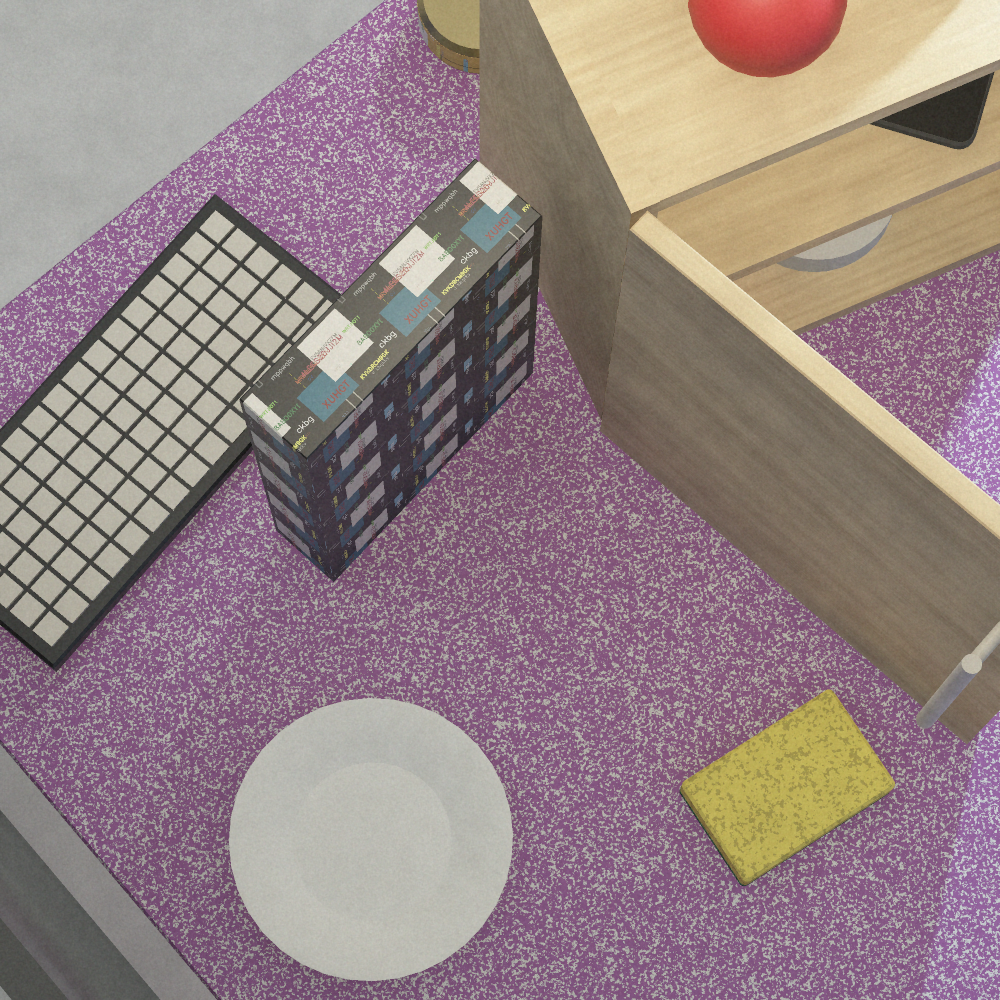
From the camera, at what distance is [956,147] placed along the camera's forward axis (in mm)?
1663

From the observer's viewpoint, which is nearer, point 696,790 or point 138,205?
point 696,790

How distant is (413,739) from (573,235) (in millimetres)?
335

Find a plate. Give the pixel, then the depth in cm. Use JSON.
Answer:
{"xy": [370, 839], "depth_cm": 175.5}

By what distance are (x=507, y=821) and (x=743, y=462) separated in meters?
0.275

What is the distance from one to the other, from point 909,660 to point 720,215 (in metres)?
0.294

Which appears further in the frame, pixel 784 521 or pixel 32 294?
pixel 32 294

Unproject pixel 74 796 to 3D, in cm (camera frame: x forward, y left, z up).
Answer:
(176.4, 26.3, -18.3)

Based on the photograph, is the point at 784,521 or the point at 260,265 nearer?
the point at 784,521

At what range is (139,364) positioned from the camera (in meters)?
1.818

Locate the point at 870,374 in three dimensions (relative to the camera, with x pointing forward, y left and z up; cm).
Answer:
(183.7, -23.9, 8.1)

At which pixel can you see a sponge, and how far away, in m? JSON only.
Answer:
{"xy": [786, 787], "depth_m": 1.743}

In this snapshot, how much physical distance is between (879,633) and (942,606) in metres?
0.140

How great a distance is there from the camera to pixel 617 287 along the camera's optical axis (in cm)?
158.5

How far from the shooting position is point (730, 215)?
5.433ft

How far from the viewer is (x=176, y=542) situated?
180.6 centimetres

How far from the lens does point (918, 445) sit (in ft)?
4.705

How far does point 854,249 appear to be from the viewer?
181.6 centimetres

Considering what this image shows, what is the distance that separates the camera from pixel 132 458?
5.913 feet
